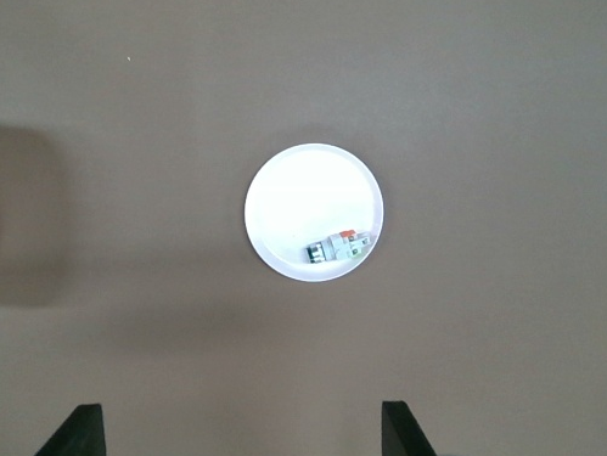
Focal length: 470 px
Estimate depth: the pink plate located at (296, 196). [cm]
64.1 centimeters

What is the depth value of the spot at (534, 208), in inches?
25.9 inches

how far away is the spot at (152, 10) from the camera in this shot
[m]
0.606 meters

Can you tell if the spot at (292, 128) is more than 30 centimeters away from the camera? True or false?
true

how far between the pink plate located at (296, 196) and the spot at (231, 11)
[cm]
25.4 centimeters

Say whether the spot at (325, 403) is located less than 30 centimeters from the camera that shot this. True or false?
false

